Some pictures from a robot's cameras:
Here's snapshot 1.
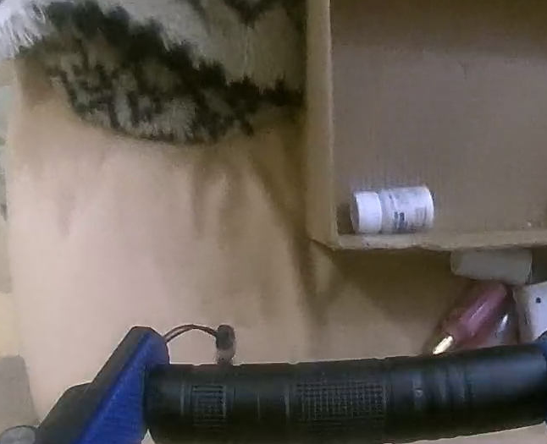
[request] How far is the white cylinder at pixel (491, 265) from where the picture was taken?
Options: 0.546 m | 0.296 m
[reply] 0.296 m
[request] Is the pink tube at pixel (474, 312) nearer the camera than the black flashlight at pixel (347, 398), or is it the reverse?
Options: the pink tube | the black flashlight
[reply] the black flashlight
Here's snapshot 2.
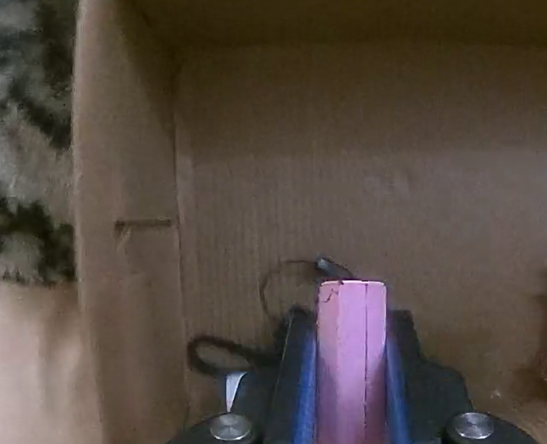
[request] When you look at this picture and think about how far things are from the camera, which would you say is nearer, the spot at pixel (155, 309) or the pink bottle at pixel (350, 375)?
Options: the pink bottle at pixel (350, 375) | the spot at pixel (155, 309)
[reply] the pink bottle at pixel (350, 375)
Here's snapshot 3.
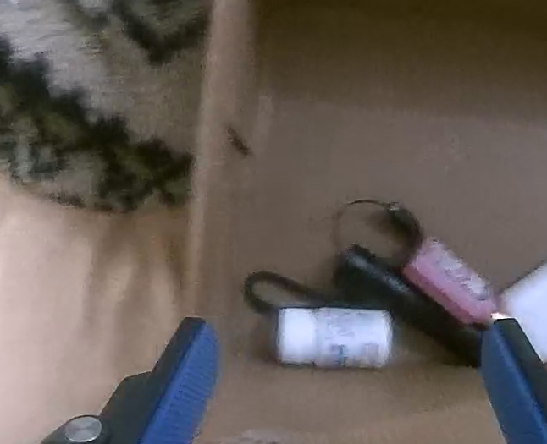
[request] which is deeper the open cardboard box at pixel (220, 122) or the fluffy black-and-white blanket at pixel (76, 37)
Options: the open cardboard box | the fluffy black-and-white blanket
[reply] the fluffy black-and-white blanket
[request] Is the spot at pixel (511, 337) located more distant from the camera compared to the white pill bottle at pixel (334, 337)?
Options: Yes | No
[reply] No
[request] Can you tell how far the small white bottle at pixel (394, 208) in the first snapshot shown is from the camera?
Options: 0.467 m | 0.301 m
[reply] 0.301 m
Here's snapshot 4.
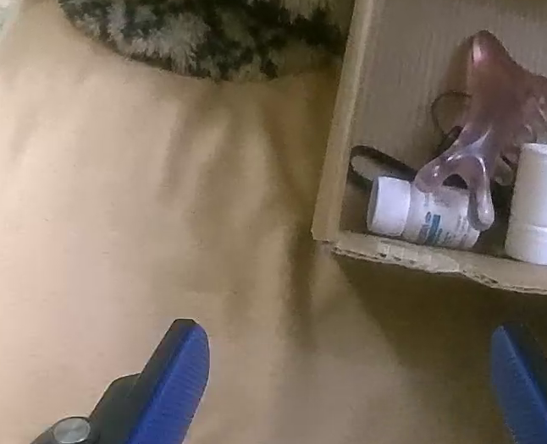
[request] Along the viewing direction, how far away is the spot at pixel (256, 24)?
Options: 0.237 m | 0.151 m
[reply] 0.237 m
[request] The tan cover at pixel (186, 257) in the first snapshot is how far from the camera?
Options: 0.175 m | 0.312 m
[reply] 0.312 m
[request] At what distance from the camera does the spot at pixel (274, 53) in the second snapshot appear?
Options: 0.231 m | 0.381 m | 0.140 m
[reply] 0.231 m
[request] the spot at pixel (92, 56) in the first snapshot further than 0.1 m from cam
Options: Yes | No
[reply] Yes
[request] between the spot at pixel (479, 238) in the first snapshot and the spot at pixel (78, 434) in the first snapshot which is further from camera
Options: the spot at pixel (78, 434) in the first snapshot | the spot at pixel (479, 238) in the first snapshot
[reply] the spot at pixel (479, 238) in the first snapshot
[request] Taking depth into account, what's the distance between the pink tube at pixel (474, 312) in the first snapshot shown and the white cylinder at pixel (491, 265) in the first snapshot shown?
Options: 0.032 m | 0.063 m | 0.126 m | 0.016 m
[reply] 0.032 m
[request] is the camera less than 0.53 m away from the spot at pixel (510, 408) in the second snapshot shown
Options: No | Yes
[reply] Yes
